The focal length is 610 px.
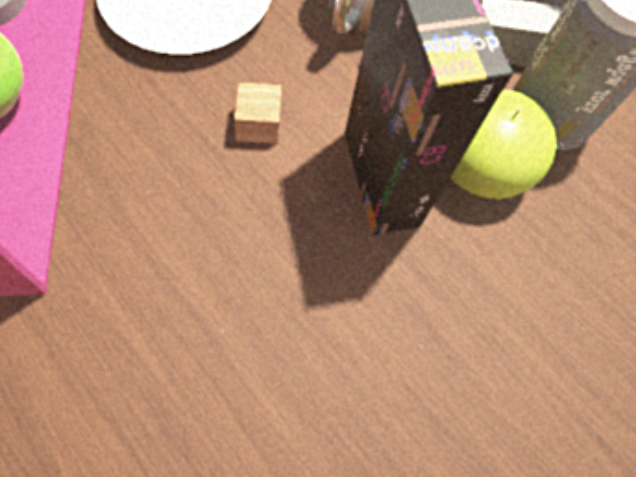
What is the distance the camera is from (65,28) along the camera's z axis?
488 millimetres

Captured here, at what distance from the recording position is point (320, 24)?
51.6cm

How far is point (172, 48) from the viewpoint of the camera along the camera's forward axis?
47.0 centimetres

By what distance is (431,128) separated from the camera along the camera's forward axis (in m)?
0.314

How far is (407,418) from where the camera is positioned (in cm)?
40.6

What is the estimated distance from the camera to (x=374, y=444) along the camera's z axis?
0.398 m

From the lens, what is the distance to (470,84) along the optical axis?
282 mm

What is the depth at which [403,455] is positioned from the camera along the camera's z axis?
15.66 inches
